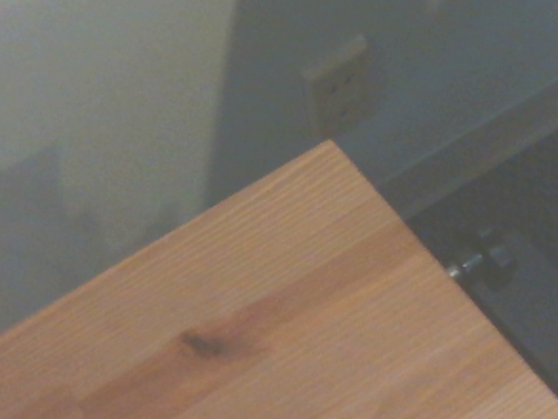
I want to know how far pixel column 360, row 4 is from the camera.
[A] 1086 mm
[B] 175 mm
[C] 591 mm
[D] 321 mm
A

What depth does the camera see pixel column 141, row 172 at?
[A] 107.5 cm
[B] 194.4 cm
A

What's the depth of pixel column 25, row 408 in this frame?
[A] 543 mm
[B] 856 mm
A

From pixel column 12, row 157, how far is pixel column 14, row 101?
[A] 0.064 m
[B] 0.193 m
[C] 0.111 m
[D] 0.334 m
A

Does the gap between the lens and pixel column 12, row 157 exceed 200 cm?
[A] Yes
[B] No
B

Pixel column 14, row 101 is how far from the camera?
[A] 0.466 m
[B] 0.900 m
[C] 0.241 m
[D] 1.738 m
B

